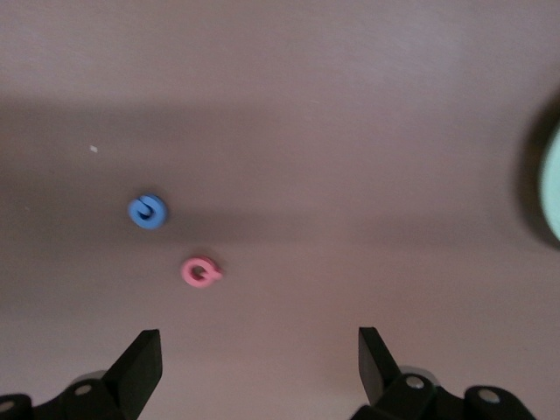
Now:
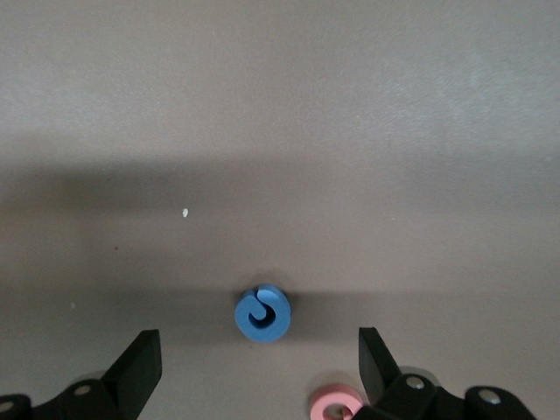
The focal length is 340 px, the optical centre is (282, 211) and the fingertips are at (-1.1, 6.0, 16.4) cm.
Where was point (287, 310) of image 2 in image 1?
[163, 209]
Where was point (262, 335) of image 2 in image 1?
[147, 224]
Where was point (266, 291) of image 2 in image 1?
[148, 198]
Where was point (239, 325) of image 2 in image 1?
[131, 217]
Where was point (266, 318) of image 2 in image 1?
[149, 214]
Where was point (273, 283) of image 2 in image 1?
[154, 193]
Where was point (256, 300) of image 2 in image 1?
[142, 203]
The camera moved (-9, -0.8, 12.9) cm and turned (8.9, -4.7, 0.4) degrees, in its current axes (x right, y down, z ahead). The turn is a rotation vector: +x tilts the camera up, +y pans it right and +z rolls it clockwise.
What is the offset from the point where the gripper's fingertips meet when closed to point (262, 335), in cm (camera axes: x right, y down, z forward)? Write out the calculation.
Same point in image 1: (147, 224)
Lens distortion: small
Without the rotation = (147, 224) rotated by (-8.9, 4.7, -0.4) degrees = (177, 277)
Parallax in x = 177 − 262 = -85 px
Pixels from centre = 177 − 282 = -105 px
Depth = (focal length × move right − pixels from centre × move ahead) / parallax = (340 × (-9) − (-105) × 12.9) / (-85) = (-3060 − (-1354.5)) / (-85) = -1705.5 / (-85) = 20.1 cm
Right of the camera = (x − centre x) × depth / focal length = (262 − 282) × 20.1 / 340 = -1.2 cm
Down from the camera = (y − centre y) × depth / focal length = (335 − 211) × 20.1 / 340 = 7.3 cm
Offset = (right, down, depth) − fingertips = (-1.2, 7.3, 20.1) − (-1.1, 6.0, 16.4) = (-0.1, 1.3, 3.7) cm
Is that point where the fingertips would close? no
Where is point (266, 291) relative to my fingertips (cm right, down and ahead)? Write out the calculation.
Same point in image 1: (148, 198)
Lens distortion: small
Without the rotation = (148, 198) rotated by (-8.9, 4.7, -0.4) degrees = (179, 251)
Parallax in x = 179 − 266 = -87 px
Pixels from centre = 179 − 282 = -103 px
Depth = (focal length × move right − pixels from centre × move ahead) / parallax = (340 × (-9) − (-103) × 12.9) / (-87) = (-3060 − (-1328.7)) / (-87) = -1731.3 / (-87) = 19.9 cm
Right of the camera = (x − centre x) × depth / focal length = (266 − 282) × 19.9 / 340 = -0.9 cm
Down from the camera = (y − centre y) × depth / focal length = (291 − 211) × 19.9 / 340 = 4.7 cm
Offset = (right, down, depth) − fingertips = (-0.9, 4.7, 19.9) − (-1.1, 6.0, 16.4) = (0.2, -1.3, 3.5) cm
Is that point where the fingertips would close? no
